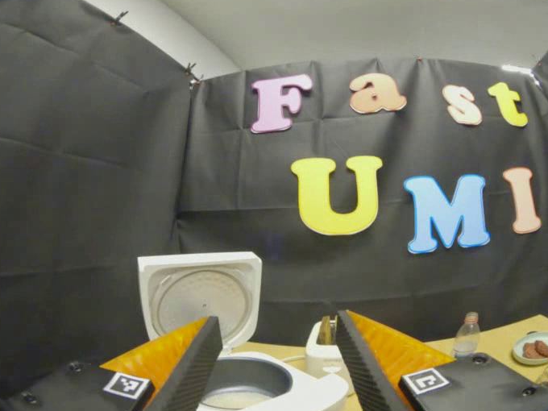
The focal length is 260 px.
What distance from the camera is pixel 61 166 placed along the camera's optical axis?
61.9 cm

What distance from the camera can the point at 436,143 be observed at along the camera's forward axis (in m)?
0.868

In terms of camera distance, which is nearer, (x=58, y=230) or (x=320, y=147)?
(x=58, y=230)

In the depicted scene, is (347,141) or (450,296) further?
(347,141)

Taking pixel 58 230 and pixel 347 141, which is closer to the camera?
pixel 58 230

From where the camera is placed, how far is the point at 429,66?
3.061ft

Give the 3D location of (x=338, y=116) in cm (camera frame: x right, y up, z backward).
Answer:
(27.4, 43.3, -101.8)

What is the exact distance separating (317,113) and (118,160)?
2.829ft

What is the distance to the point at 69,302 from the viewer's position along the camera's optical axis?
0.577 meters

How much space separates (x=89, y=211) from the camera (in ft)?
2.360

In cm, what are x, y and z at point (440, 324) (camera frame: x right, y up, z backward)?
(62.6, -50.9, -72.0)

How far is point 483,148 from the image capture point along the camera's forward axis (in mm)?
795

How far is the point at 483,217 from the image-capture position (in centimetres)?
75.0

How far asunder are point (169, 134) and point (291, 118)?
23.04 inches

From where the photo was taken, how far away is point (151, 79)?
1022 millimetres

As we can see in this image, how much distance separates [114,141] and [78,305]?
697 mm

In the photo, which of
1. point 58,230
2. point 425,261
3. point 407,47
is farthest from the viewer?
point 407,47

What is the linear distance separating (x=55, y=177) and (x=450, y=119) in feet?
5.001

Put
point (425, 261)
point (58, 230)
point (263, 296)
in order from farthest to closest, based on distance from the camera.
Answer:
point (263, 296), point (425, 261), point (58, 230)

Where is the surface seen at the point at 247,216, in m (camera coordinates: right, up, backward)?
(-0.109, -0.050, -1.029)

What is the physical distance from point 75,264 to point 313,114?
114.8cm

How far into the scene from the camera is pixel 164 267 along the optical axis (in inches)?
16.22

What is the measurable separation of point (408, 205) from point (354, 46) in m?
2.789
